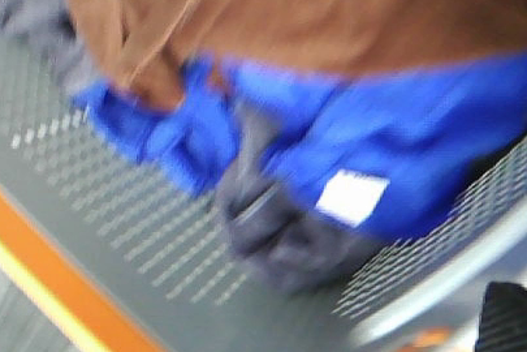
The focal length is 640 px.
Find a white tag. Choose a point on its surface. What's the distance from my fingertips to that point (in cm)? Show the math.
Where the fingertips would meet: pixel (222, 330), depth ≈ 12.1 cm
White tag: pixel (351, 197), depth ≈ 34.8 cm
Ahead = object depth - fingertip depth = 34.8 - 12.1 = 22.7 cm
Right of the fingertips ≈ 7.0 cm
Down from the fingertips ≈ -1.2 cm
Distance = sqrt(ahead^2 + right^2 + down^2) = sqrt(22.7^2 + 7.0^2 + (-1.2)^2) = 23.8 cm
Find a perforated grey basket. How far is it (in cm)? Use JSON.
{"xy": [69, 204], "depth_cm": 35.8}
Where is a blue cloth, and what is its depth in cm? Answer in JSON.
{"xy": [407, 138], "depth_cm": 32.5}
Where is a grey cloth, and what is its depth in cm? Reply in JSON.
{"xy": [277, 236], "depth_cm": 39.0}
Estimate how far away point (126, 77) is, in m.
0.382
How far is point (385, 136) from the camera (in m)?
0.330
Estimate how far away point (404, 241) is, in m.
0.353
